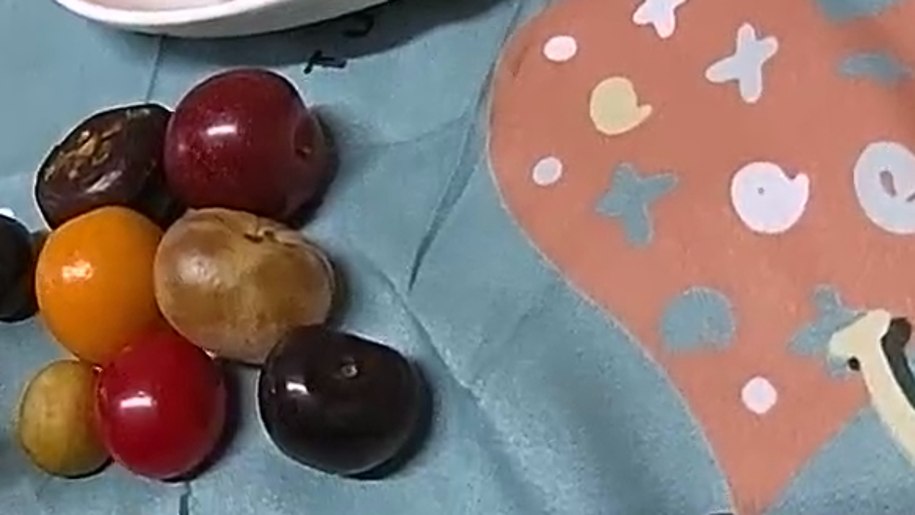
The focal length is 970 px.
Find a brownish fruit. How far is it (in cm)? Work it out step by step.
Location: (233, 277)
Endpoints: (156, 261), (329, 313)
Size in the image = √((329 - 156)² + (313 - 261)²) = 181 px
Physical size ≈ 4.0 cm
Depth = focal length × physical size / size in the image = 970 × 4.0 / 181 = 21.4 cm
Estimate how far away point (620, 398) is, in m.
0.185
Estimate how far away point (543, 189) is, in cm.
21.5
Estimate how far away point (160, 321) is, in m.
0.220
